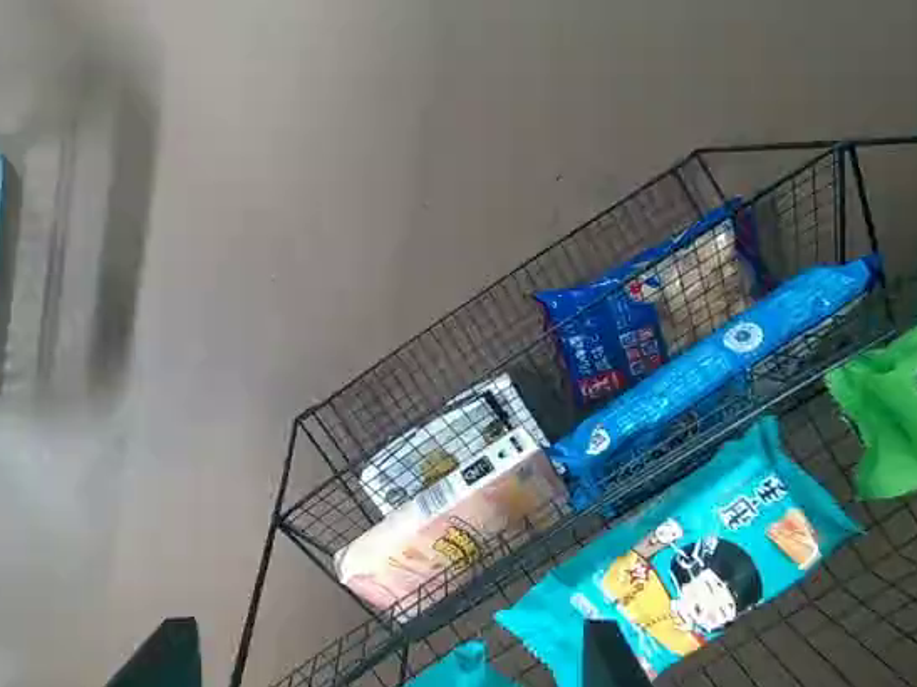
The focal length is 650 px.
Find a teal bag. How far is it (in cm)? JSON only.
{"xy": [740, 530], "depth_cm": 22.2}
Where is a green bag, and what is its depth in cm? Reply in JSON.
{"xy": [901, 391], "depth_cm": 21.2}
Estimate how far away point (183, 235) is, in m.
0.60
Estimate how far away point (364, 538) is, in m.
0.42
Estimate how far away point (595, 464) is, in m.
0.40
